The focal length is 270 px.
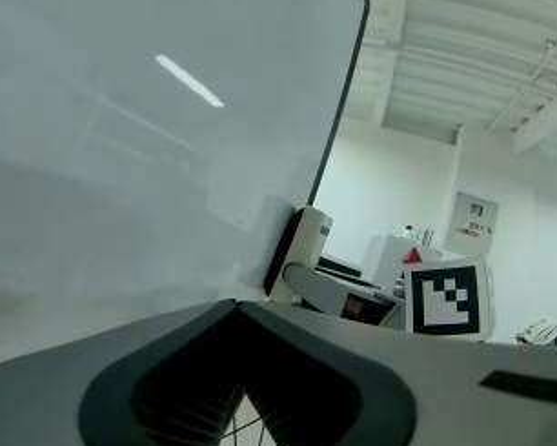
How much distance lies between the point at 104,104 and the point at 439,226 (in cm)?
316.8

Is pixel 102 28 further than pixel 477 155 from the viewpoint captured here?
No

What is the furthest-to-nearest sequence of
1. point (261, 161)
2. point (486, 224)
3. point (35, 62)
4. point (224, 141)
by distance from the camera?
point (486, 224) → point (261, 161) → point (224, 141) → point (35, 62)

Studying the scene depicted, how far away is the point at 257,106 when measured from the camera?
0.652ft

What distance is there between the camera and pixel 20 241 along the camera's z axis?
0.085 meters

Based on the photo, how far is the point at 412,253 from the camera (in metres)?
2.423

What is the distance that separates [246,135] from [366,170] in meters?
3.066

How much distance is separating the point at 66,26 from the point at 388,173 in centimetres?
321.9

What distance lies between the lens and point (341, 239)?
300.4 centimetres

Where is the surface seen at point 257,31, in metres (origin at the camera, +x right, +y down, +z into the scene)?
(-0.012, -0.135, 0.165)

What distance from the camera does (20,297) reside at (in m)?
0.092

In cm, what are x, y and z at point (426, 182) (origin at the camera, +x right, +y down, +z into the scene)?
(162.4, -37.6, 286.3)

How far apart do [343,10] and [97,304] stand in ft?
1.344

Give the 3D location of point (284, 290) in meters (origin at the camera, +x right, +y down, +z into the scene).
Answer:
(0.008, 0.078, 0.327)

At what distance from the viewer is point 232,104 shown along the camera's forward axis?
171 mm

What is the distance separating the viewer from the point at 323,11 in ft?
0.806

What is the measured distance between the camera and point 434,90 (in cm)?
235.1

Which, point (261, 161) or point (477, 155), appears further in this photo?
point (477, 155)

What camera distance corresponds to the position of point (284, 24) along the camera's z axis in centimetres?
19.1

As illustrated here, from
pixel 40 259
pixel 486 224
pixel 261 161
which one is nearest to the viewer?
pixel 40 259

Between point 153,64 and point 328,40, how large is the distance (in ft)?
0.829

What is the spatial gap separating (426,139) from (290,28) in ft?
10.873

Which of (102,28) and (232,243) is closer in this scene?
(102,28)
